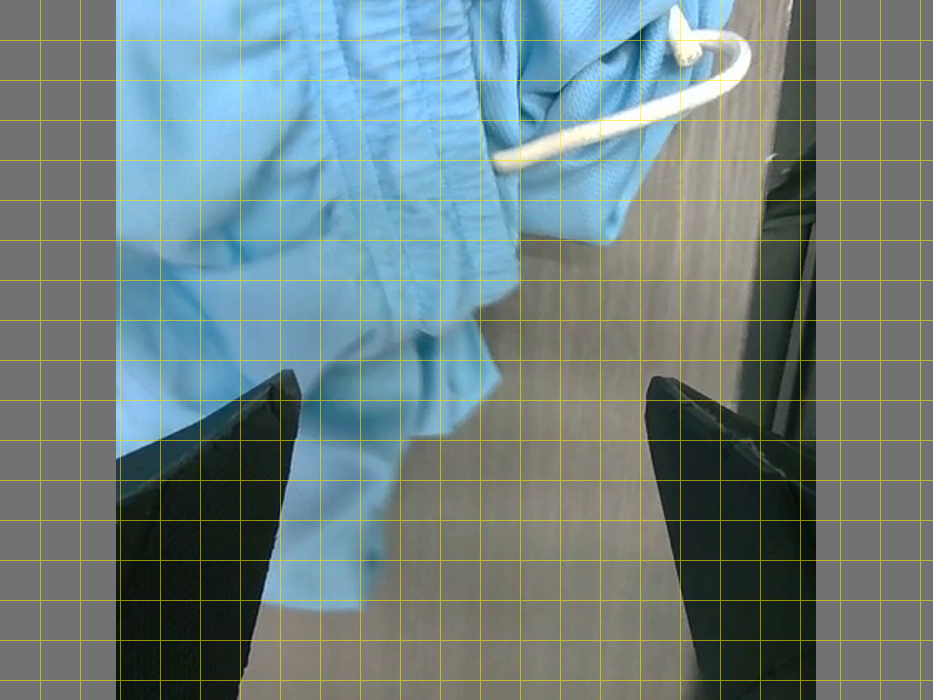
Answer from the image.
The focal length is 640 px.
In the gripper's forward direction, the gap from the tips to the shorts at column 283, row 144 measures 6cm.
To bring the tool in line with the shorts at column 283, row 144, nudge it left.
